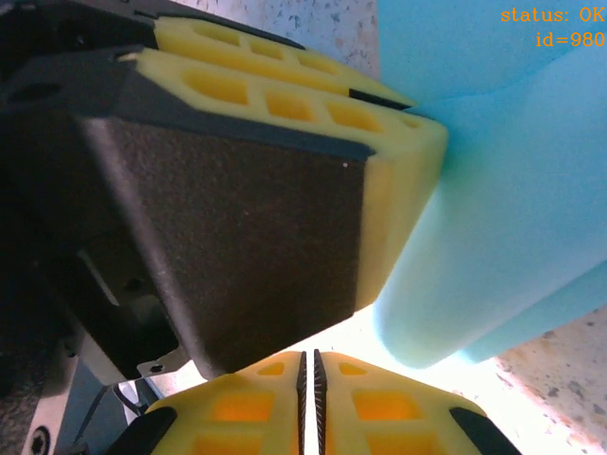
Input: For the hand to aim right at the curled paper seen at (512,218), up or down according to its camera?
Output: up
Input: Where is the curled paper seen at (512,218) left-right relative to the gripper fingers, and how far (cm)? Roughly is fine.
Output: 4 to the right
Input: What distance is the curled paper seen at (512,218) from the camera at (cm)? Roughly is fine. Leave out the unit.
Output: 8
